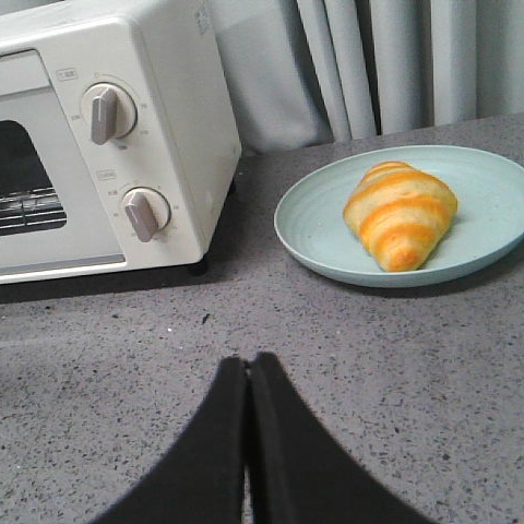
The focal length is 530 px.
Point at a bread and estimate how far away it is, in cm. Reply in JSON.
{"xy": [399, 210], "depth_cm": 38.2}
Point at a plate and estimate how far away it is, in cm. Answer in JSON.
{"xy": [499, 193], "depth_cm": 42.9}
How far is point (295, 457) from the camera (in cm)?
7.4
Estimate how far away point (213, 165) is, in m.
0.456
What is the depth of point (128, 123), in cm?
35.0
